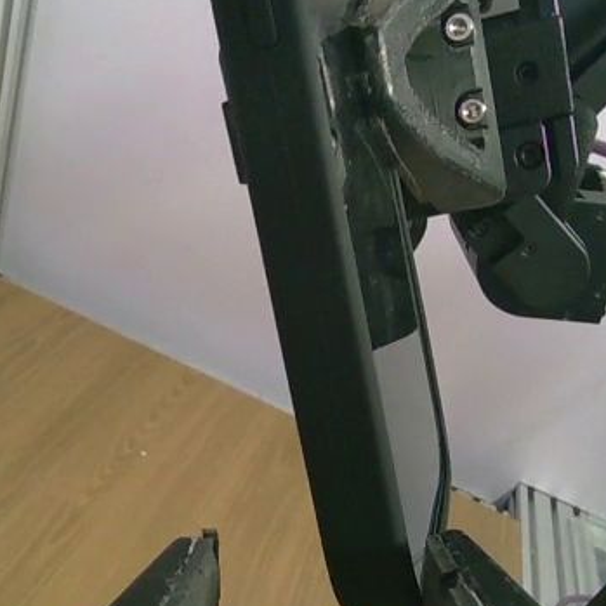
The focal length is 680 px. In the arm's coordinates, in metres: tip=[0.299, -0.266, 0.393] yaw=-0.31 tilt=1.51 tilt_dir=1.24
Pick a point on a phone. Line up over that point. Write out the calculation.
Phone: at (337, 221)
Spot straight below the gripper: (318, 576)
Error right in the picture ≈ -0.013 m, after correcting for the viewing angle (in raw pixels, the point is right of the landing spot)
Error up in the picture ≈ 0.012 m
Picture right, in the arm's axes = (cos(yaw), sin(yaw)) = (cos(-0.31), sin(-0.31)) = (0.952, -0.305)
Picture up, in the arm's axes = (-sin(yaw), cos(yaw)) = (0.305, 0.952)
Move = error right · picture right + error up · picture up = -0.013 · (0.952, -0.305) + 0.012 · (0.305, 0.952) = (-0.009, 0.015) m
New position = tip + move = (0.299, -0.266) + (-0.009, 0.015) = (0.290, -0.251) m
Length of the move = √((-0.009)² + 0.015²) = 0.017 m
Lined up to begin with (within 0.02 m)? 0.017 < 0.02, so yes
